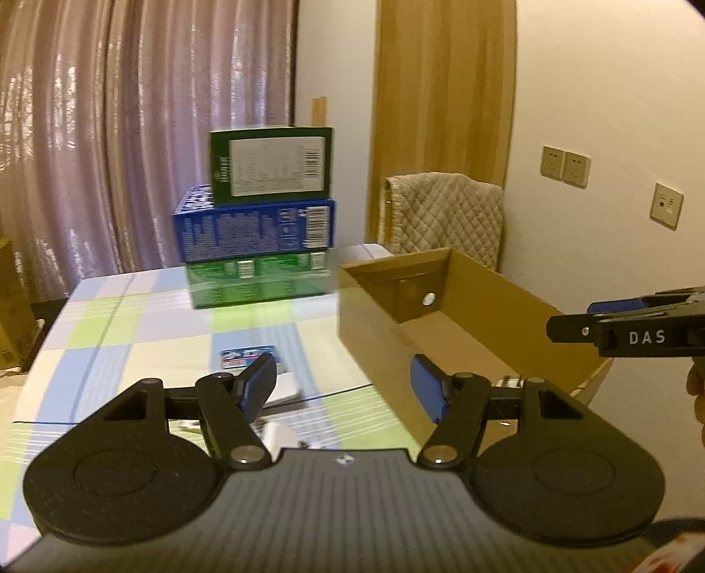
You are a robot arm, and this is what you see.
Question: Point to the quilted cover.
Answer: (x=445, y=216)

Question: From where this photo was taken, how far away is the open cardboard box near (x=467, y=304)?
Answer: 53.1 centimeters.

Question: Would you say pixel (x=516, y=138) lies more than 40 centimeters from where the camera is? True or false?
Answer: True.

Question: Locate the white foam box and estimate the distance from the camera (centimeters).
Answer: I'd need a view that shows the white foam box, and this one doesn't.

